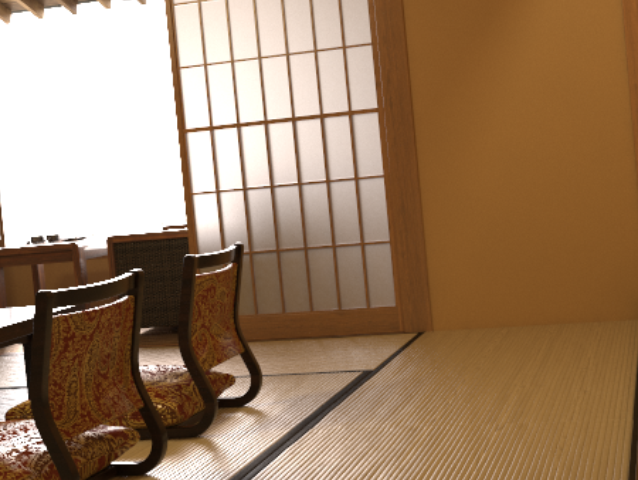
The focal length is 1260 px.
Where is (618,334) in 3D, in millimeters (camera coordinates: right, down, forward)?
(1182, 372, 5021)

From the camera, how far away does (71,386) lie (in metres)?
3.00

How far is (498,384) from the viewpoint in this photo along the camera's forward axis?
4186mm

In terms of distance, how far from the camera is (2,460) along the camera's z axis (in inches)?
118

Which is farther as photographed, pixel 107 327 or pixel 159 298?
pixel 159 298

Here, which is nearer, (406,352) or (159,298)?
(406,352)

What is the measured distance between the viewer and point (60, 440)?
2.89m

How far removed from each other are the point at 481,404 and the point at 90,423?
1.36 metres

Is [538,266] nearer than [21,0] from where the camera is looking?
Yes

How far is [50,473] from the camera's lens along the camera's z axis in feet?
9.87

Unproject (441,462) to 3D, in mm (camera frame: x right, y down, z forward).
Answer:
(307, 558, 3187)

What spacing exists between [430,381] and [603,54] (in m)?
1.79

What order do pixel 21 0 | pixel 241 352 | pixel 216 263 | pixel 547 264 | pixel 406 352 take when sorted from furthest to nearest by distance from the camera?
pixel 21 0
pixel 547 264
pixel 406 352
pixel 241 352
pixel 216 263

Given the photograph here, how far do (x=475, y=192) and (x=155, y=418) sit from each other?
257 centimetres

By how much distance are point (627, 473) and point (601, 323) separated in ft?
8.21

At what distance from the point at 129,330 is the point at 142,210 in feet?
36.5

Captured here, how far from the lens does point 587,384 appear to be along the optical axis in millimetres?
4054

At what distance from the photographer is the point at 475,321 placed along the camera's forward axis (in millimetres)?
5551

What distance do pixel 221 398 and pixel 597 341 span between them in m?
1.56

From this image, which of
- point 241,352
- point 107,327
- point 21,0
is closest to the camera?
point 107,327

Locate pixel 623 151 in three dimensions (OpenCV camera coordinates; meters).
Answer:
(1.28, -0.37, 5.34)

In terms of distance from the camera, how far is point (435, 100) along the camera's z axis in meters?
5.52

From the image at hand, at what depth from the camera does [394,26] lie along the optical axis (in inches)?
218
